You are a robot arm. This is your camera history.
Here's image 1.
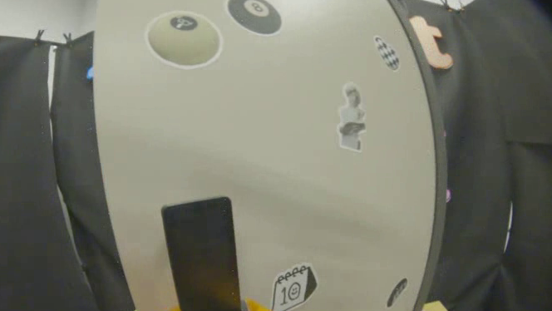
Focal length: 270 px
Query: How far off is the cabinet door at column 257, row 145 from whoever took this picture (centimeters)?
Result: 14.3 centimetres.
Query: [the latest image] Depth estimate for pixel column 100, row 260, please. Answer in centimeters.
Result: 92.5 centimetres.
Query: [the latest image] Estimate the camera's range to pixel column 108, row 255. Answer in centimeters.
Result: 93.0 centimetres.
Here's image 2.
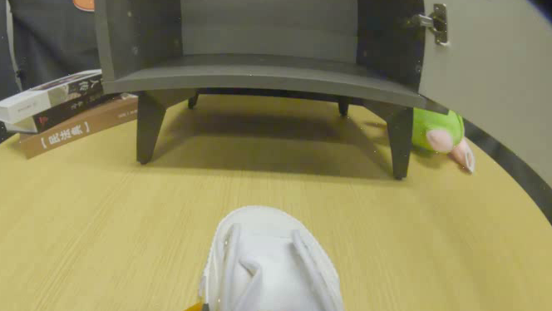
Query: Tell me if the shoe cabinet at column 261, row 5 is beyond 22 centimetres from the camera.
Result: Yep.
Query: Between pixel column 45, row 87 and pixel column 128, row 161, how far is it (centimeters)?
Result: 30.0 centimetres.
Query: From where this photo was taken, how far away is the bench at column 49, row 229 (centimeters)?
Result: 19.2 centimetres.
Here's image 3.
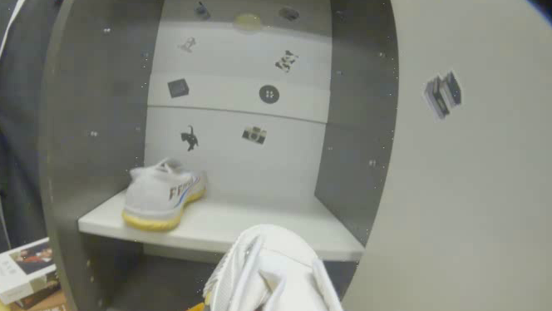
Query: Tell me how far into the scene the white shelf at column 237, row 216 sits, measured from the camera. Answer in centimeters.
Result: 35.1 centimetres.
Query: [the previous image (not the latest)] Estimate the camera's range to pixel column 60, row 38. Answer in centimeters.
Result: 60.4 centimetres.
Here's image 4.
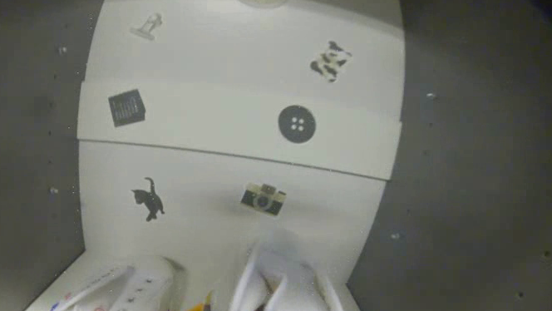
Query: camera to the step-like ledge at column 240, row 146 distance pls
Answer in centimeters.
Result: 26.7 centimetres.
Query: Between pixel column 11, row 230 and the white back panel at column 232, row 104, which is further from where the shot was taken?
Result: The white back panel at column 232, row 104.
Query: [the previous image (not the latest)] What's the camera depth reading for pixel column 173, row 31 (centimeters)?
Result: 47.6 centimetres.
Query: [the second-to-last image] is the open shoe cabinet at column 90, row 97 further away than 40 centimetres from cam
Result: Nope.
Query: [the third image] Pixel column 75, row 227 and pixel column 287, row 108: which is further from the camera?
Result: Pixel column 287, row 108.
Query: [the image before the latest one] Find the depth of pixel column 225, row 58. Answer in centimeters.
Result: 49.7 centimetres.
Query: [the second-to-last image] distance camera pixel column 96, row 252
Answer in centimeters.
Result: 27.9 centimetres.
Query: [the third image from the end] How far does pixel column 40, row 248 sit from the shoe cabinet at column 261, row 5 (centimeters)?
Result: 56.5 centimetres.
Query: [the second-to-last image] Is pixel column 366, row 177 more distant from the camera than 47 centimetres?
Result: Nope.
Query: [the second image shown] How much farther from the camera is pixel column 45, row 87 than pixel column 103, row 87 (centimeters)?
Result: 14.0 centimetres.
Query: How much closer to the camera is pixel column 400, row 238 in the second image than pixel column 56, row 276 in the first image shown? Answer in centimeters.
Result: 51.9 centimetres.
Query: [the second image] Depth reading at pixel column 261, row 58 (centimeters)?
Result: 41.8 centimetres.
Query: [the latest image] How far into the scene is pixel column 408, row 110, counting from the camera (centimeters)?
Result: 27.2 centimetres.
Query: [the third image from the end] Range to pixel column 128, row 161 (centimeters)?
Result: 34.1 centimetres.
